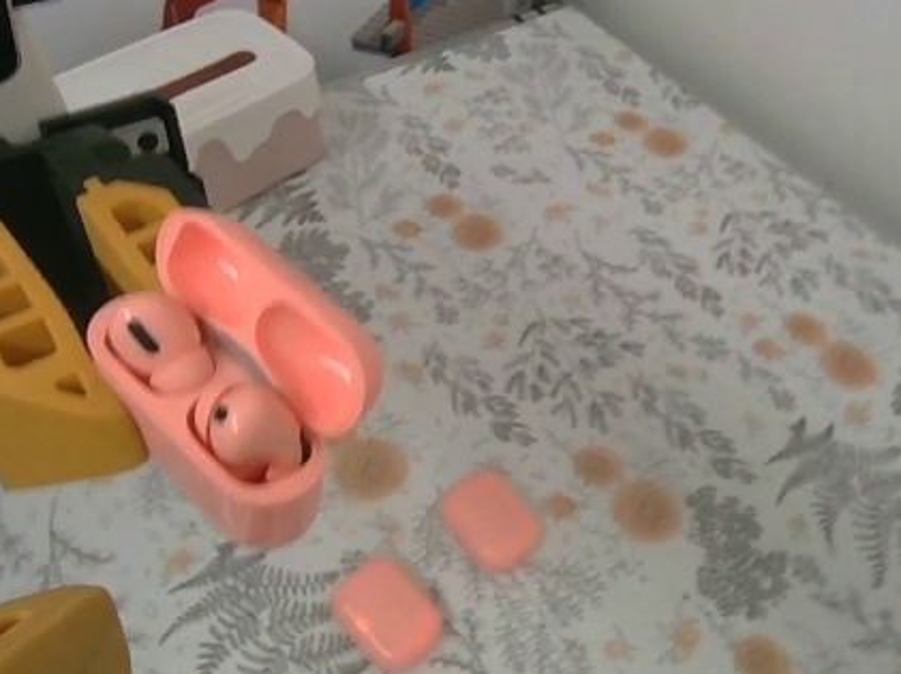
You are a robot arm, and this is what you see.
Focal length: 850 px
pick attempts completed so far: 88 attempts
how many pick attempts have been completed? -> 88 attempts
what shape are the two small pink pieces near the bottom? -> rounded rectangles
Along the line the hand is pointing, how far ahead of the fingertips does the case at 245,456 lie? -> 6.1cm
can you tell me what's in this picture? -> an open pink earbud case with earbuds inside and two small pink pieces sit on a floral-patterned surface, with yellow gripper parts at the left and a white and pinkish box behind.
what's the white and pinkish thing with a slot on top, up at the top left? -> looks like a tissue box
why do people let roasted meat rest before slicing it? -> resting helps the meat hold on to its juices so it stays moist when you cut it.
